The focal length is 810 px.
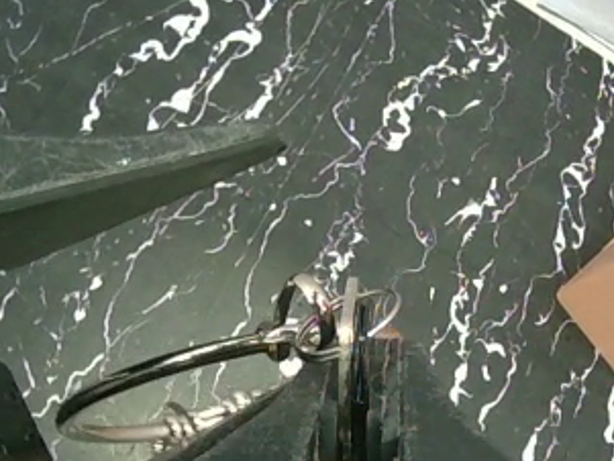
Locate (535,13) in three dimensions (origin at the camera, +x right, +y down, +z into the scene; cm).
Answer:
(20.1, -19.2, 69.5)

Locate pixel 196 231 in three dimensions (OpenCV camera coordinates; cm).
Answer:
(-7.1, 0.1, 54.6)

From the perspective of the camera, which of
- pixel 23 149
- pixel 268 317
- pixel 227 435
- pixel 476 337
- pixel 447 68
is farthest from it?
pixel 447 68

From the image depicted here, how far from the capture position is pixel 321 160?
58.9 cm

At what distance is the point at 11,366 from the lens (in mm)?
489

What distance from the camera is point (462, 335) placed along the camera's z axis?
570 millimetres

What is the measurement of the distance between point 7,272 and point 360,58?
29.9 cm

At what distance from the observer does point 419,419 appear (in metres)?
0.098

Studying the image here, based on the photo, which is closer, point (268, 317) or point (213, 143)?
point (213, 143)

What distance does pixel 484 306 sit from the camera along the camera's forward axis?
1.910 ft

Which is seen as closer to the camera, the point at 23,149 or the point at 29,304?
the point at 23,149

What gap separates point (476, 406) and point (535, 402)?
4.8 cm

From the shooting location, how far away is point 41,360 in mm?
494

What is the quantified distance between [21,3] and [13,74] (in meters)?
0.055

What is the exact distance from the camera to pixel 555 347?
585 mm

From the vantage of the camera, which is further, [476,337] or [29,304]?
[476,337]

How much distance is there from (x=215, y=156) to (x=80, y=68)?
0.430 meters

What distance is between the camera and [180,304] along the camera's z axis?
1.728 feet

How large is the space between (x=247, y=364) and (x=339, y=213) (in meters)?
0.128

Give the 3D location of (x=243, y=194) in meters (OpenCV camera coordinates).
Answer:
(-0.042, -0.024, 0.564)

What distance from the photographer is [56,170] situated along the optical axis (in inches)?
5.85

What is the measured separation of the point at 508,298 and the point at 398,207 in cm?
10.8

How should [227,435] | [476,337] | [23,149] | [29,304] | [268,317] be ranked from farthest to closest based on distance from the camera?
1. [476,337]
2. [268,317]
3. [29,304]
4. [23,149]
5. [227,435]
